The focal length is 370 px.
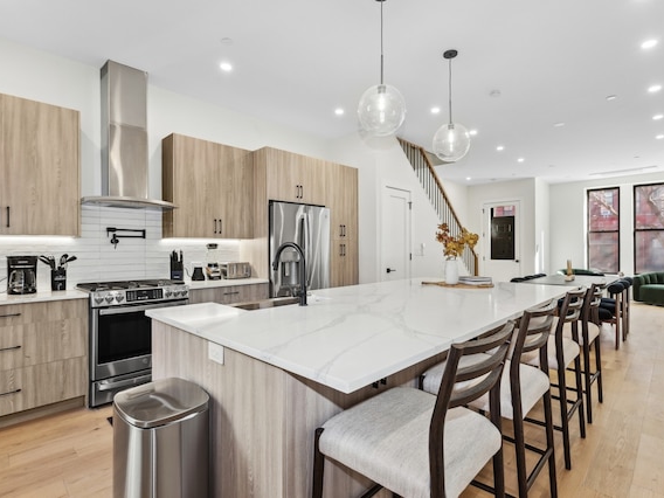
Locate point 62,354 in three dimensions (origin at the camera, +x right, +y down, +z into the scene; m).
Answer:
(-2.05, 0.81, 2.87)

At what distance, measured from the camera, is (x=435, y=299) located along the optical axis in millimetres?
2393

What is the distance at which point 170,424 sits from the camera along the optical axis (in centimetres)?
135

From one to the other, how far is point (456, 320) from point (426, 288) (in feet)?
4.66

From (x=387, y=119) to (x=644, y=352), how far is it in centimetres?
435

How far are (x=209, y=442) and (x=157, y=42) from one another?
309 cm

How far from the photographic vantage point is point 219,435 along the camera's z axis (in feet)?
4.93

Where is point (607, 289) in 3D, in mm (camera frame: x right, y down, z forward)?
(3591, 526, 4668)

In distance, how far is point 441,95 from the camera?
13.2 feet

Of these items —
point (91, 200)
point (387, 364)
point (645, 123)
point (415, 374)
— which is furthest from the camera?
point (645, 123)

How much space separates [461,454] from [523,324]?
64cm

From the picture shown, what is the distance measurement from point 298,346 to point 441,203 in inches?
236

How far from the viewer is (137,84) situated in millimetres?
3544

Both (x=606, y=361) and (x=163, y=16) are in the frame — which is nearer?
(x=163, y=16)

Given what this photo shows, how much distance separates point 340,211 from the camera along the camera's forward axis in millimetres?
5049

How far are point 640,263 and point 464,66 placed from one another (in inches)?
306

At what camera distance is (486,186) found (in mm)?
9371

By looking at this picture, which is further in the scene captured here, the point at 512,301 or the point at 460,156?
the point at 460,156

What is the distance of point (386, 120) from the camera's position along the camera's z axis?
2526 millimetres

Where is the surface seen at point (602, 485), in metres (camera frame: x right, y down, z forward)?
(1.44, 1.26, 1.90)

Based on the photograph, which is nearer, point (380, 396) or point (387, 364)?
point (387, 364)

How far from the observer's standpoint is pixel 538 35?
9.41ft

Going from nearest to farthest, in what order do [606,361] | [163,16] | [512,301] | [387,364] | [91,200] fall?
[387,364] → [512,301] → [163,16] → [91,200] → [606,361]
